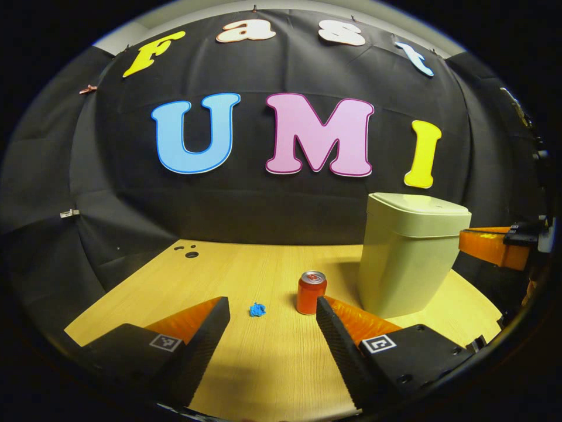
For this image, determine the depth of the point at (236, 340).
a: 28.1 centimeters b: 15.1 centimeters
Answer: a
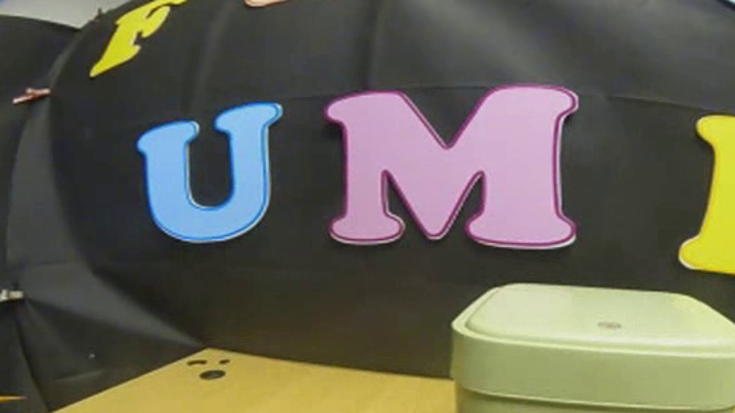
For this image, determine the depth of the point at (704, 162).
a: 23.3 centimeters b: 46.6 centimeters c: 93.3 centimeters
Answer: b
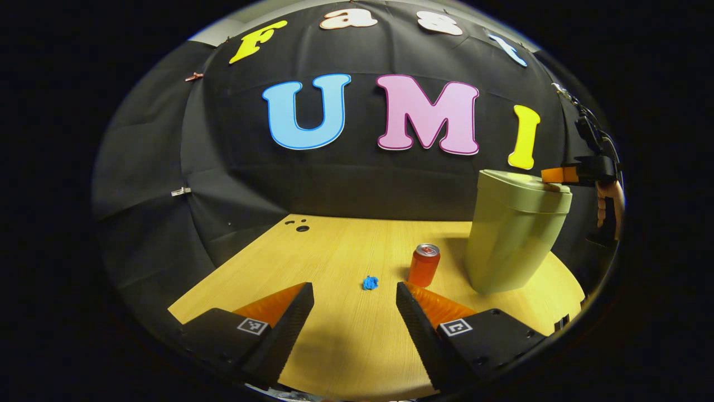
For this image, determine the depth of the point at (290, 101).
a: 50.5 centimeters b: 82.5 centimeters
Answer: a
